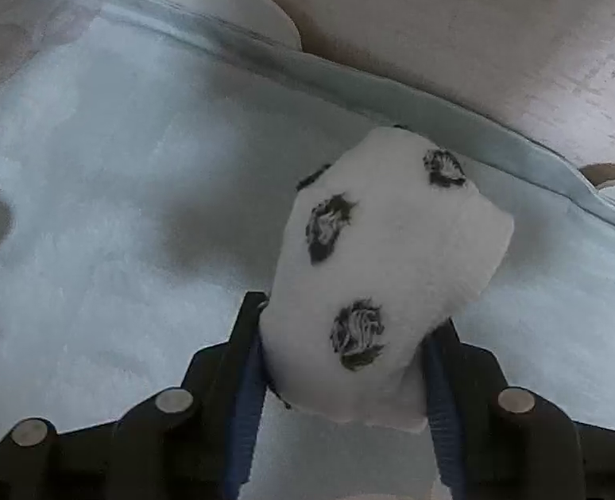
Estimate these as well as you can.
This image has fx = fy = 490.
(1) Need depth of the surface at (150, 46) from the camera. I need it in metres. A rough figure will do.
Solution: 0.18 m
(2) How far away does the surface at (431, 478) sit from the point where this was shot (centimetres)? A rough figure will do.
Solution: 16 cm
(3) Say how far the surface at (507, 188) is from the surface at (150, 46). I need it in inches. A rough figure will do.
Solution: 6 in
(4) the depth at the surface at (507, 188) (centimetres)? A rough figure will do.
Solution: 16 cm
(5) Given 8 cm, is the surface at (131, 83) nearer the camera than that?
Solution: no
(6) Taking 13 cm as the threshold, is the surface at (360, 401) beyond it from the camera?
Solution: no
